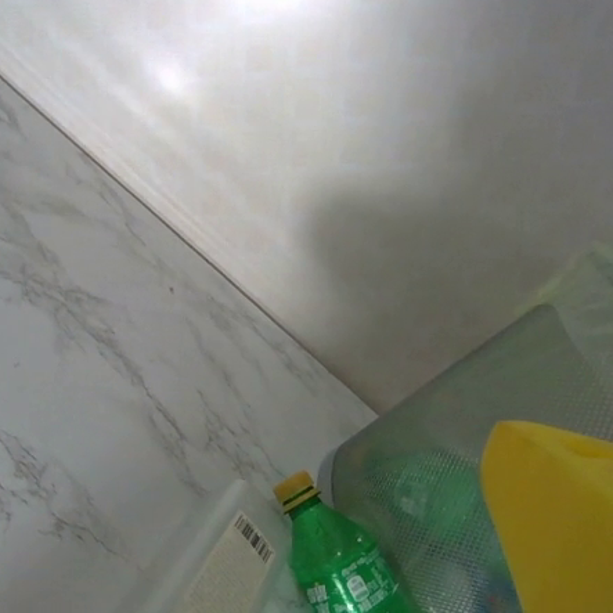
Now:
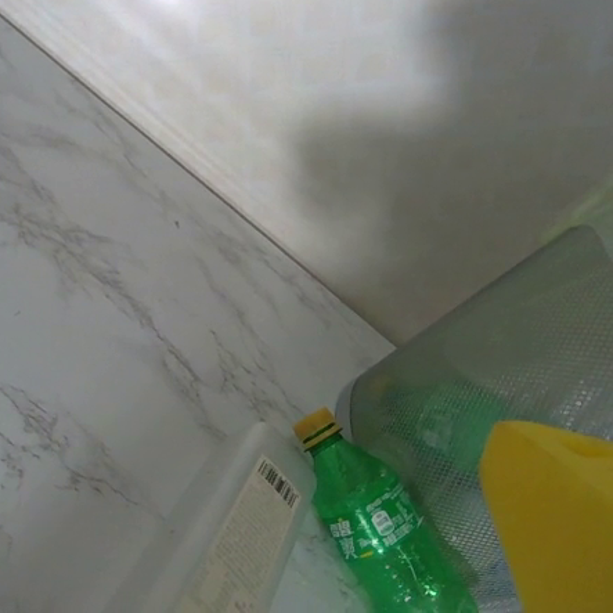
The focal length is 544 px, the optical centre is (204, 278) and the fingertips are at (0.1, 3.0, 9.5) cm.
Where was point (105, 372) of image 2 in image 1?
[95, 425]
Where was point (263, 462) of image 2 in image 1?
[240, 517]
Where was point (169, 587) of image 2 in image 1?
out of view
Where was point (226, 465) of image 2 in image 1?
[204, 518]
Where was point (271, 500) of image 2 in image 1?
[247, 554]
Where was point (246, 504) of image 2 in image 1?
[222, 556]
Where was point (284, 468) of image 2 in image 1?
[260, 525]
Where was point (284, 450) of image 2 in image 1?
[262, 509]
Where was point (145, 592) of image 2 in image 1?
out of view
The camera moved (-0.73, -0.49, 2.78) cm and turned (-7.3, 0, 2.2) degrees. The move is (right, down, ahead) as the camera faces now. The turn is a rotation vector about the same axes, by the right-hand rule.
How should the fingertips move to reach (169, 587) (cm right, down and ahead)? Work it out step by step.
Same point in image 1: out of view, so can't triangulate
Depth ≈ 22.1 cm
Right of the camera = (x - centre x) × depth / focal length = (169 - 204) × 22.1 / 544 = -1.4 cm
Down from the camera = (y - centre y) × depth / focal length = (587 - 278) × 22.1 / 544 = 12.6 cm
From the fingertips = (right, down, depth) - fingertips = (-1.4, 12.6, 22.1) - (0.1, 3.0, 9.5) = (-1.5, 9.6, 12.6) cm
Between the fingers? no
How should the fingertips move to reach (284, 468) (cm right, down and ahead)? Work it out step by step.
Same point in image 1: (260, 525)
Lens distortion: small, but the shift is too small to rely on once the turn is undone
Depth ≈ 30.4 cm
Right of the camera = (x - centre x) × depth / focal length = (284 - 204) × 30.4 / 544 = 4.5 cm
Down from the camera = (y - centre y) × depth / focal length = (468 - 278) × 30.4 / 544 = 10.6 cm
From the fingertips = (right, down, depth) - fingertips = (4.5, 10.6, 30.4) - (0.1, 3.0, 9.5) = (4.4, 7.6, 20.9) cm
Between the fingers? no
